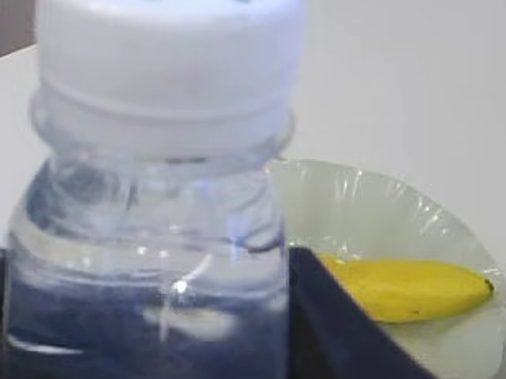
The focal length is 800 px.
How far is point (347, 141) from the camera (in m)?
0.767
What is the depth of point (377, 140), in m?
0.769
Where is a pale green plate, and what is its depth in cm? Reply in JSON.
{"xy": [390, 214], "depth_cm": 62.1}
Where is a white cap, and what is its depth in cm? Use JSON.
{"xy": [168, 25], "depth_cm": 10.5}
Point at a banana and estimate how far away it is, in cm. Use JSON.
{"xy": [406, 286], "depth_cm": 55.1}
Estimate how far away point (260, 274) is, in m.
0.115
